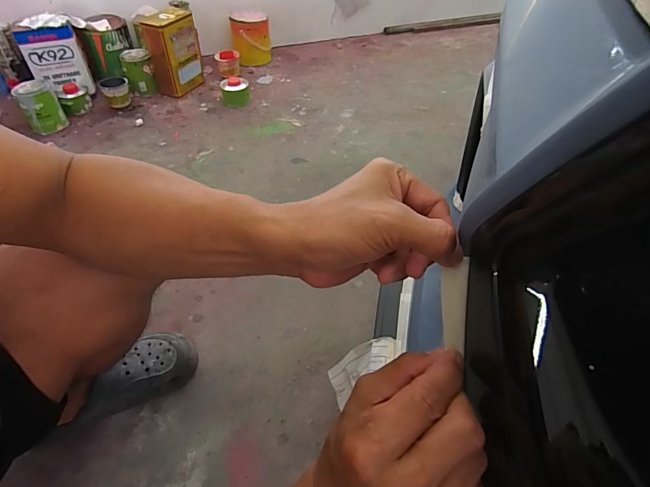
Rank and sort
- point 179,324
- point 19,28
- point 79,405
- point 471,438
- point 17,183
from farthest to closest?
point 19,28, point 179,324, point 79,405, point 17,183, point 471,438

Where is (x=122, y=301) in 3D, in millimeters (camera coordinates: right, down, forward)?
(-205, 58, 378)

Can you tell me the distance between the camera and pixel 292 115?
130.8cm

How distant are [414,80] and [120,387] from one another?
55.92 inches

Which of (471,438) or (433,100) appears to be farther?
(433,100)

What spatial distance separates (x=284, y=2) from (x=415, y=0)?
610 mm

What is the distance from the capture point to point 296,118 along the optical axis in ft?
4.274

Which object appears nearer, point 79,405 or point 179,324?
point 79,405

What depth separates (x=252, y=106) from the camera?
1.345 metres

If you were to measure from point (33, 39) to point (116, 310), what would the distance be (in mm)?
1277

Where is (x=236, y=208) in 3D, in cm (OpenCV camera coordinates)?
(-6.1, -2.4, 26.1)

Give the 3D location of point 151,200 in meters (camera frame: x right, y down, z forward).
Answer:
(-0.128, -0.032, 0.277)

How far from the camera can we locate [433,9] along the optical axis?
1812 mm

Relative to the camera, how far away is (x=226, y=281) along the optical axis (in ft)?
2.698

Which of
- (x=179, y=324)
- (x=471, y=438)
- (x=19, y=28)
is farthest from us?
(x=19, y=28)

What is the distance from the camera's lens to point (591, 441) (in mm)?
191

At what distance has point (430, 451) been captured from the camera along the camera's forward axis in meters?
0.200

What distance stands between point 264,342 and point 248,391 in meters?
0.095

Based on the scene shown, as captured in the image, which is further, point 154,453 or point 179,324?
point 179,324

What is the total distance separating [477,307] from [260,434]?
1.648 feet

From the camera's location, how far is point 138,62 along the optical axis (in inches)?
51.40

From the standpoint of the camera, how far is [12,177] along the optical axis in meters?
0.249

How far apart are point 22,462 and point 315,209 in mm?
672
